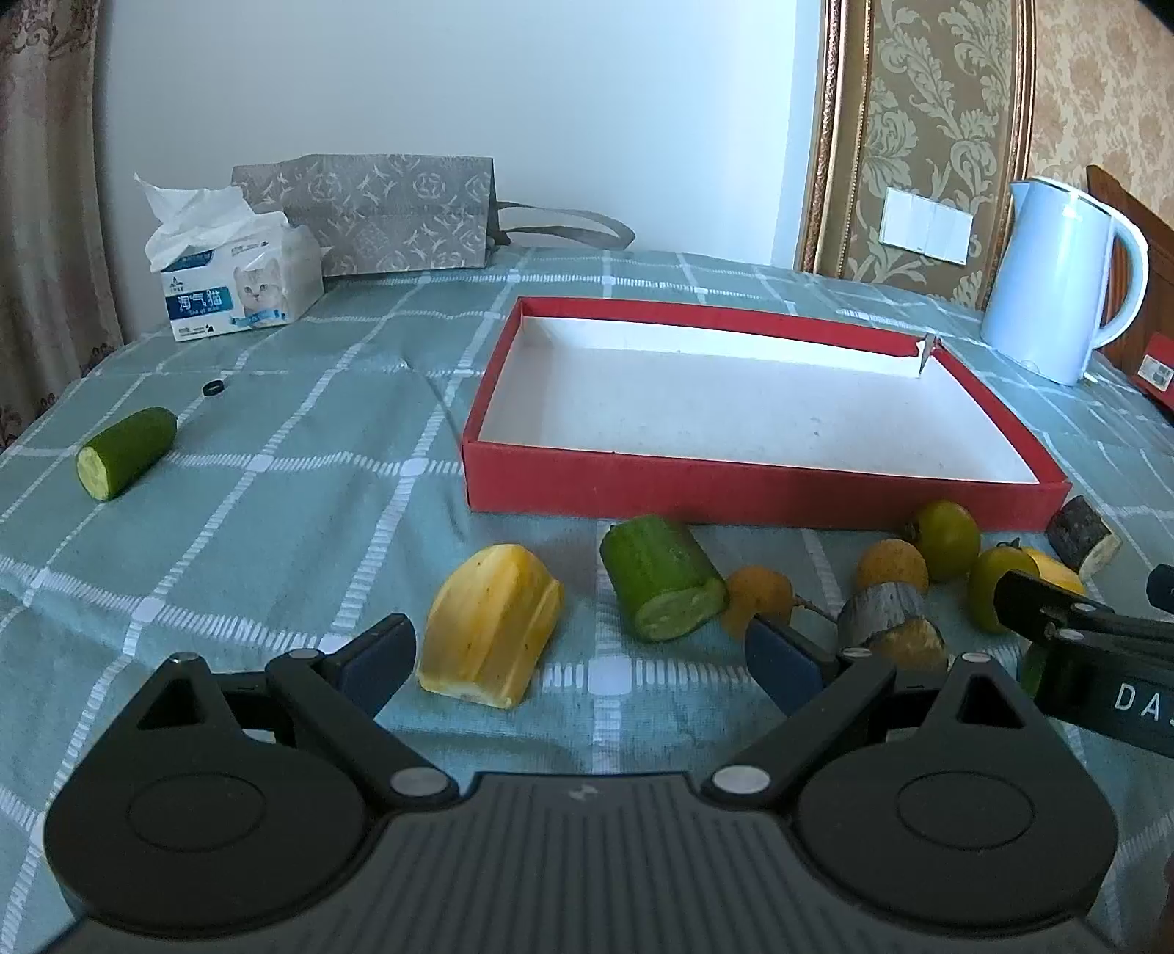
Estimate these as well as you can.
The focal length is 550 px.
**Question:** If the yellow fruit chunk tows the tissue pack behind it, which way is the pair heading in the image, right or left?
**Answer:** right

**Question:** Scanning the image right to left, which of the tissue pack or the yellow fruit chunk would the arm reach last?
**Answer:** the tissue pack

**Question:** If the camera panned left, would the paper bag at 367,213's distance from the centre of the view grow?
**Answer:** no

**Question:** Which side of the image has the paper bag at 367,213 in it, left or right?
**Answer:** left

